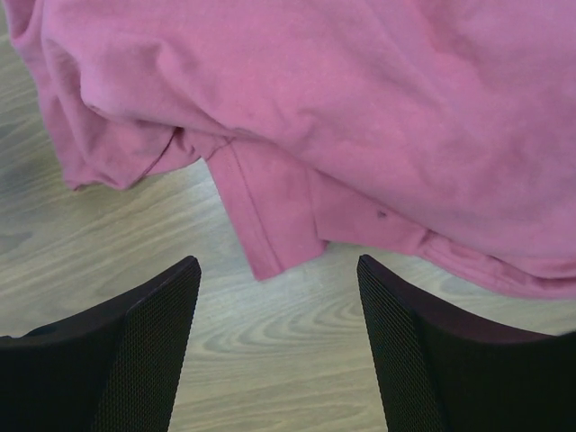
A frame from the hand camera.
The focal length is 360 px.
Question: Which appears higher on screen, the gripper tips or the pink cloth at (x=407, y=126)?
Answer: the pink cloth at (x=407, y=126)

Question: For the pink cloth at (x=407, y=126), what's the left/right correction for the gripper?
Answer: right by 7.6 centimetres

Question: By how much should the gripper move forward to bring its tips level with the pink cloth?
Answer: ~9.8 centimetres

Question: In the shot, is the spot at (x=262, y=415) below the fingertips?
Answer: yes

